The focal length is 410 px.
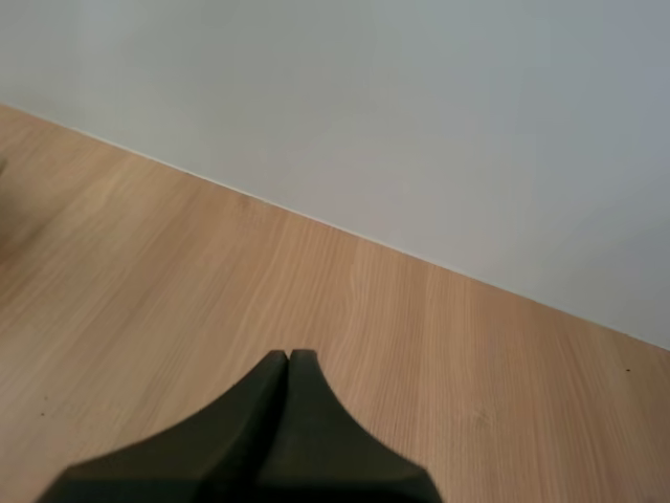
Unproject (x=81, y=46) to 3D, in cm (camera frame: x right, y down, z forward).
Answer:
(-23.5, -19.1, 36.7)

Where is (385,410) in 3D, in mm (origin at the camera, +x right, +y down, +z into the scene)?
(39, 124, 325)

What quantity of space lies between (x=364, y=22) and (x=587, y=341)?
1.316ft

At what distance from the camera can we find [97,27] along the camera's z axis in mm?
351

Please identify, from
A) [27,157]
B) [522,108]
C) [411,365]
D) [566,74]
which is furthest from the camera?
[27,157]

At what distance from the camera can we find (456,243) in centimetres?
43.3

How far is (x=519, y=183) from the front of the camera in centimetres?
36.9

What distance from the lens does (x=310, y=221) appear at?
1.464ft

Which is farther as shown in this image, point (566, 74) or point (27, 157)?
point (27, 157)

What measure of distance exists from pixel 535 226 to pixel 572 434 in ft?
0.63

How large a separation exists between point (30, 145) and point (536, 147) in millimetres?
480

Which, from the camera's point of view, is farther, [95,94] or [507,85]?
[95,94]

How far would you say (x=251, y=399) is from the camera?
3.23 inches

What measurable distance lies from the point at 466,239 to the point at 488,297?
0.07 meters

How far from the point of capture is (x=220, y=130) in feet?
1.30

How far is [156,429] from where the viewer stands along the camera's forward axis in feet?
0.88

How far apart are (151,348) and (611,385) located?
1.449 feet

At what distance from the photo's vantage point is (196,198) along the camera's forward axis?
1.380 ft

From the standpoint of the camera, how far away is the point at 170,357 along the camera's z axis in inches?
11.93

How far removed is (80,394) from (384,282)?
0.28 metres

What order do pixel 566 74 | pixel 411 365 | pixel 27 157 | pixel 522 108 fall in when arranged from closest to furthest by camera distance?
pixel 566 74 → pixel 522 108 → pixel 411 365 → pixel 27 157

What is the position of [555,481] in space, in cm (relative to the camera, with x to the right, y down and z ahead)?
(17.7, 18.3, 32.6)

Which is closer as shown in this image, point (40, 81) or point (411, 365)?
point (411, 365)
